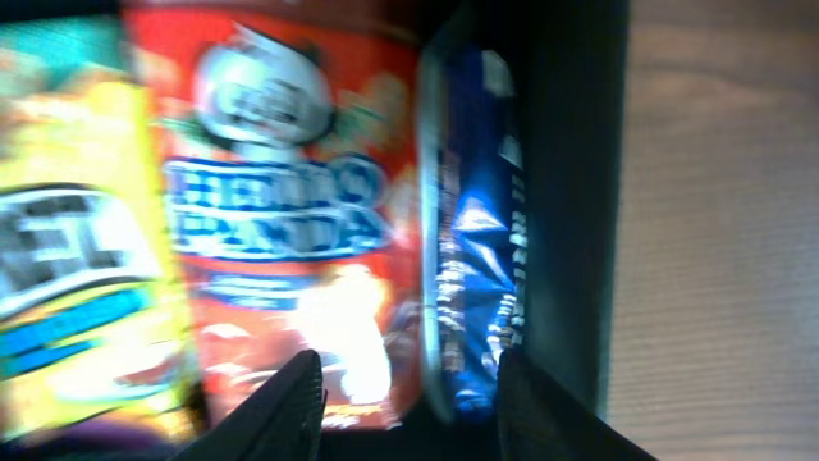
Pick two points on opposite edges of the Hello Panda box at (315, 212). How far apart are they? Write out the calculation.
Physical size ≈ 6.7 cm
Opposite edges: (168, 214), (416, 212)
Size in pixels = sqrt((416 - 168)^2 + (214 - 212)^2) = 248 px
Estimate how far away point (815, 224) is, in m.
0.164
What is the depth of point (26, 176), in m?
0.116
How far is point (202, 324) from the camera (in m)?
0.120
